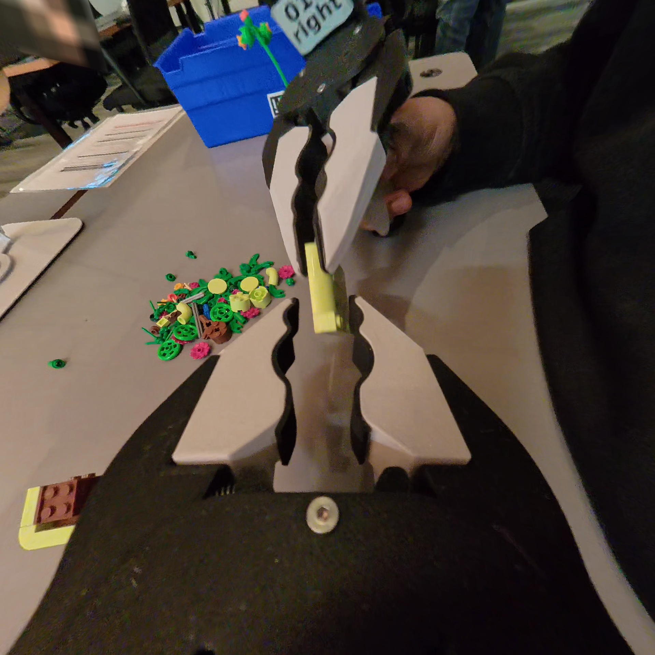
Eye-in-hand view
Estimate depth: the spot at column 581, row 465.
Approximately 13.3 centimetres

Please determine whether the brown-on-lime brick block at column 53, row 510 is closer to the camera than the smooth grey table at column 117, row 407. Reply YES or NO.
YES

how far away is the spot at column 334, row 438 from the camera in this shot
Approximately 16.6 centimetres

